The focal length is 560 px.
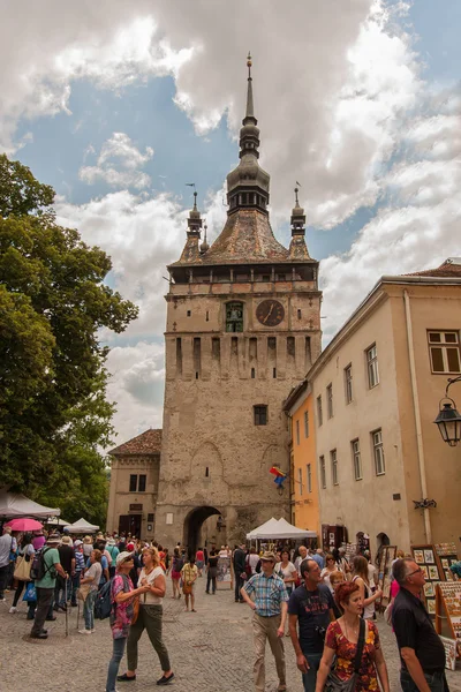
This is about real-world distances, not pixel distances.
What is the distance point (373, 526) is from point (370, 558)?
98cm

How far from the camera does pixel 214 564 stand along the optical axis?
20.3 m

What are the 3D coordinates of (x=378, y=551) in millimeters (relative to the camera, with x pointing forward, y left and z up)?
(15031, -3961, -5502)

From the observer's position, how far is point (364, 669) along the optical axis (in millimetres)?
4020

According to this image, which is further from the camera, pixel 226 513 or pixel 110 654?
pixel 226 513

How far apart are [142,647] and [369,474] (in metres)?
9.13

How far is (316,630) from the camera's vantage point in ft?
17.6

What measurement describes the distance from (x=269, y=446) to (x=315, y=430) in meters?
13.4

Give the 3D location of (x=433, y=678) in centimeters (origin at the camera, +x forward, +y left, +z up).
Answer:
(403, -146, -238)

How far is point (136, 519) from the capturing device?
39.8 m

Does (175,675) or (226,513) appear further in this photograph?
(226,513)

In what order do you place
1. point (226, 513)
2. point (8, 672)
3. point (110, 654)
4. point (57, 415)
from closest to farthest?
point (8, 672) < point (110, 654) < point (57, 415) < point (226, 513)

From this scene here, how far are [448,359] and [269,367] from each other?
24650mm

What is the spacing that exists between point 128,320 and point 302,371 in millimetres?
19158

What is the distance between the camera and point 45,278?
62.5ft

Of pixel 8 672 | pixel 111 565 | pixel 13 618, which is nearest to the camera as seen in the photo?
pixel 8 672

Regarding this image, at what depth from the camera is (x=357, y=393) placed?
1767cm

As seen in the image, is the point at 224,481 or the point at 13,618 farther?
the point at 224,481

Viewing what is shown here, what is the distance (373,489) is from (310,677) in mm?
11390

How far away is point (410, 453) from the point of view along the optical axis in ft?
45.4

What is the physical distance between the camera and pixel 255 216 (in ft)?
158

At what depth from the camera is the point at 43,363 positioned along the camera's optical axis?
54.2 feet

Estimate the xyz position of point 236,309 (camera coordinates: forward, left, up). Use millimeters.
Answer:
(40750, -460, 2632)
